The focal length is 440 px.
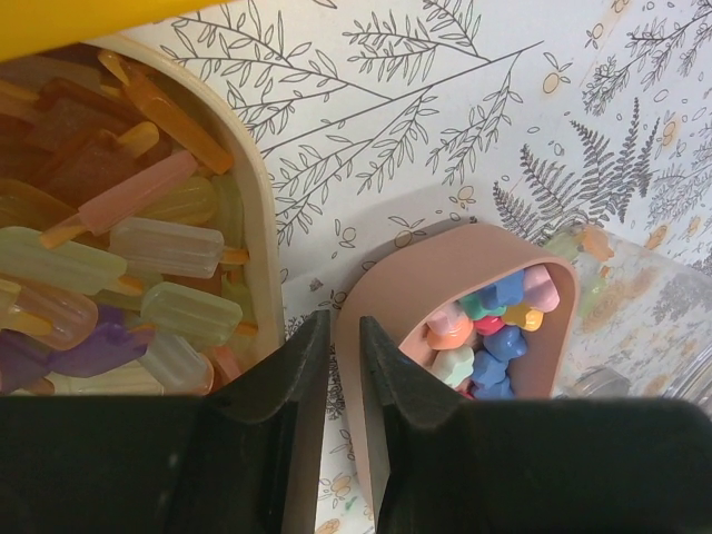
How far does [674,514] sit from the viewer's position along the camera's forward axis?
29mm

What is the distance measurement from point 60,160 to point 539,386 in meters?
0.22

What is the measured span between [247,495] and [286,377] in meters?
0.04

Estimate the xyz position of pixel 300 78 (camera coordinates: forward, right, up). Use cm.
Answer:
(13.1, -1.4, 5.8)

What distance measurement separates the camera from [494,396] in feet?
0.77

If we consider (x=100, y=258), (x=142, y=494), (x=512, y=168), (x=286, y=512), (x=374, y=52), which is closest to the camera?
(x=142, y=494)

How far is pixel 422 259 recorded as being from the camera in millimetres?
166

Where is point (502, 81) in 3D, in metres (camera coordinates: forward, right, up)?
(0.166, 0.059, 0.073)

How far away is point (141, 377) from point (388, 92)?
118 mm

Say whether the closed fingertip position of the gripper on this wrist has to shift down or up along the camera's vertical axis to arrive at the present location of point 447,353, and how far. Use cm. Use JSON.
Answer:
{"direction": "down", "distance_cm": 2.1}

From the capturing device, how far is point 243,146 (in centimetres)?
10.7

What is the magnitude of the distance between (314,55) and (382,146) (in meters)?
0.04

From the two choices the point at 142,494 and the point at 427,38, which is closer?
the point at 142,494

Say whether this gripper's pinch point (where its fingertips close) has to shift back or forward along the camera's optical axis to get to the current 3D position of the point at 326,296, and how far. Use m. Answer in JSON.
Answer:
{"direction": "forward", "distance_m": 0.029}

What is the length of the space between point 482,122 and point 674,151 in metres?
0.15

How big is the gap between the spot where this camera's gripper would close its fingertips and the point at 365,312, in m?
0.02

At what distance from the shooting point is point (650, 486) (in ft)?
0.10

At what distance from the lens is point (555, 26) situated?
0.541 feet

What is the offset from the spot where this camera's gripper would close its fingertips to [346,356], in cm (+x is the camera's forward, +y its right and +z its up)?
(3.3, 0.1, -1.8)

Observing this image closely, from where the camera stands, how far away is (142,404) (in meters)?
0.03

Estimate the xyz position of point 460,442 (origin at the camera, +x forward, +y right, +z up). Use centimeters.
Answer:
(3.3, 0.9, -1.3)

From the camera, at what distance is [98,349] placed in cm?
11.1

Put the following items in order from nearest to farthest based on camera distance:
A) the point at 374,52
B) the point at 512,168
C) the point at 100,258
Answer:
the point at 100,258
the point at 374,52
the point at 512,168

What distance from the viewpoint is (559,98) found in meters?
0.18

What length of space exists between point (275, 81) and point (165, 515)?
0.12m

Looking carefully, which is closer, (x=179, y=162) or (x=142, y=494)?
(x=142, y=494)

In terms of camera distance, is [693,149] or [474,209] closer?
[474,209]
